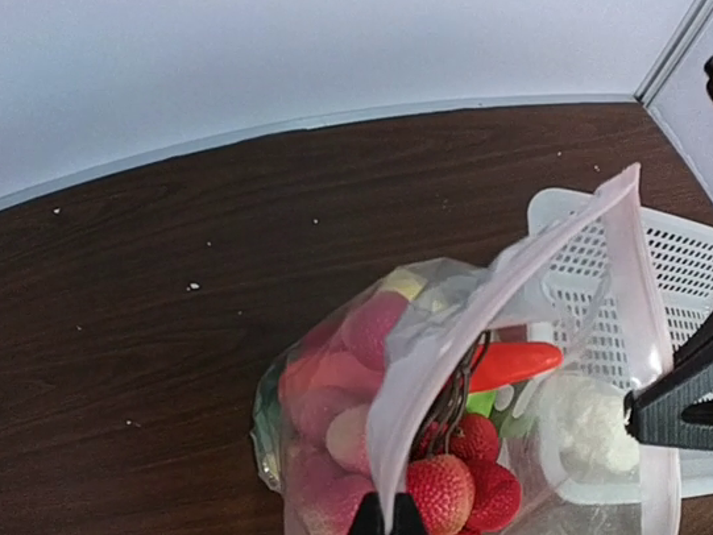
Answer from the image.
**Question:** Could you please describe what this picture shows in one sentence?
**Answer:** A clear plastic bag full of mostly red and pink rounded items sits on a dark wooden surface beside a white basket with holes, with black gripper parts at the edges of the view.

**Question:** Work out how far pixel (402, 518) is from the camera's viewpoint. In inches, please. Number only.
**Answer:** 3.0

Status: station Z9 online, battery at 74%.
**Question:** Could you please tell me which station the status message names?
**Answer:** Station Z9.

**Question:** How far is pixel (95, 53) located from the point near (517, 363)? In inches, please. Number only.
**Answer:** 18.3

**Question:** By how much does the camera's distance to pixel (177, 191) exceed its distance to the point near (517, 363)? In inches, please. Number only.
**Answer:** 12.3

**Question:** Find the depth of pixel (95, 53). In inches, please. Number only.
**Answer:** 14.3

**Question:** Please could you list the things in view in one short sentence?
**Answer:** I can see a clear plastic bag of red and pink rounded items, a white basket, a dark wooden surface, a pale wall or panel, and black gripper parts.

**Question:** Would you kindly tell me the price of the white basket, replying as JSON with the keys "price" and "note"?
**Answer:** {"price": null, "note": "I can't tell the price of the basket from the photo."}

